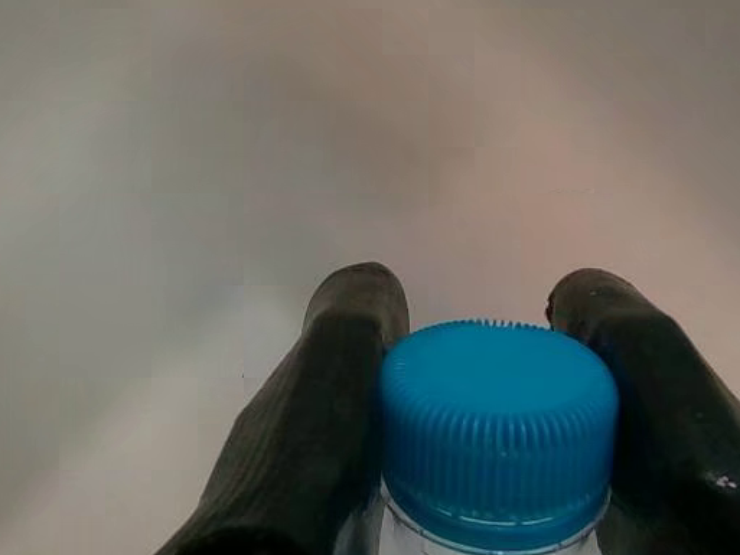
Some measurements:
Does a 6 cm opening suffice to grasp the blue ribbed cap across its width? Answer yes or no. Yes.
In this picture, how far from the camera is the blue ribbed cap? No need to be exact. 6 cm.
